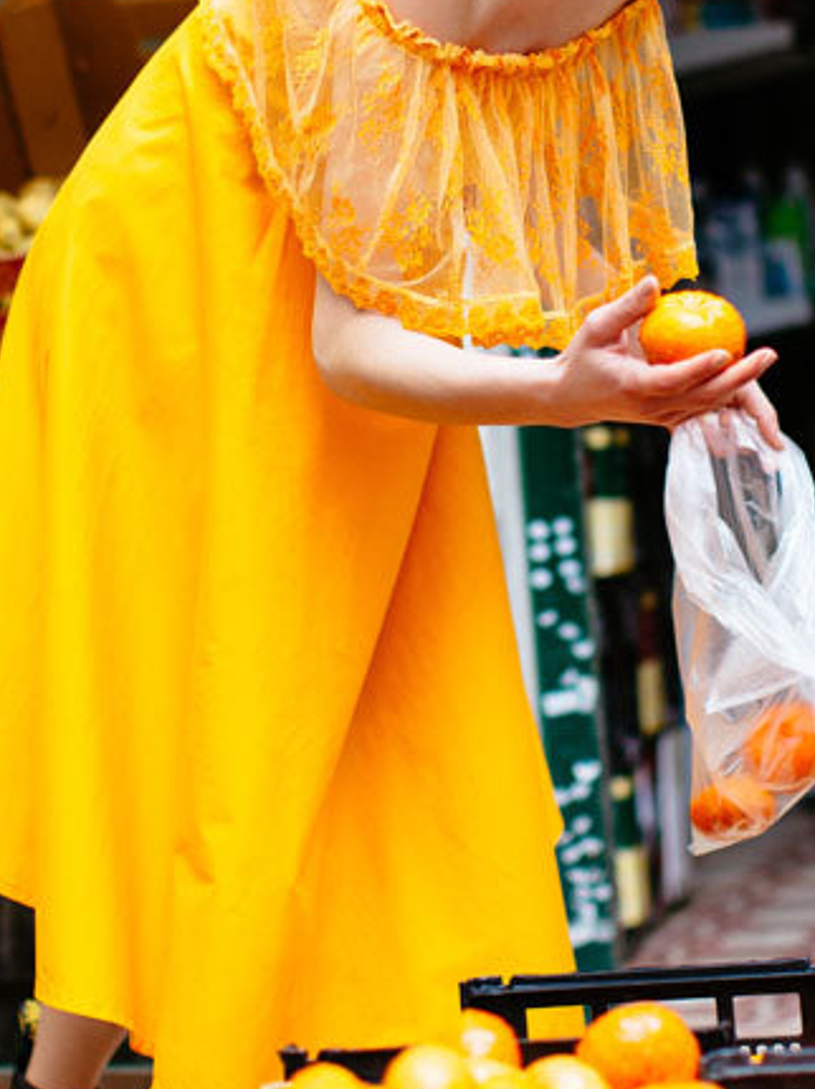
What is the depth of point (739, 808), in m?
2.711
